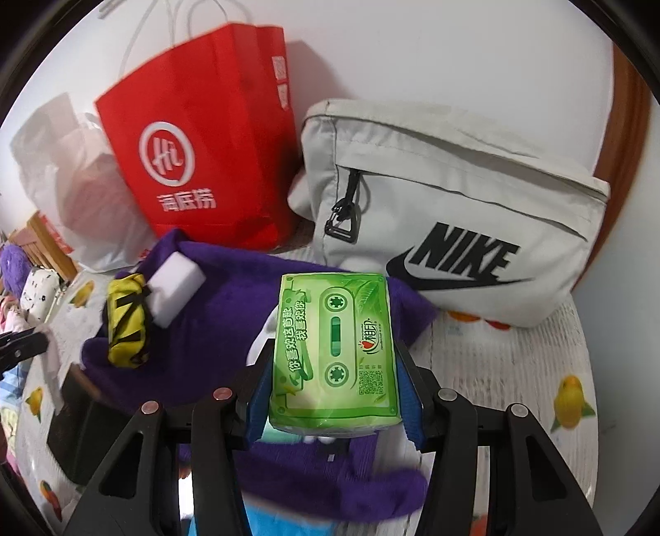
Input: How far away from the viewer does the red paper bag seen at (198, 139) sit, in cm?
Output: 19.8 cm
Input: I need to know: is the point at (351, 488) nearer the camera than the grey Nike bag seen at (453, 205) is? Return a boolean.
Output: true
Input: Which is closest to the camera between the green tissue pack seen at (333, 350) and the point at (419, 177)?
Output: the green tissue pack seen at (333, 350)
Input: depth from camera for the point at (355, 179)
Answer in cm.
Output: 20.3 cm
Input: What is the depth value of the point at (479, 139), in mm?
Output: 162 mm
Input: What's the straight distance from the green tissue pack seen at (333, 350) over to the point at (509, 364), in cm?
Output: 21.2 cm
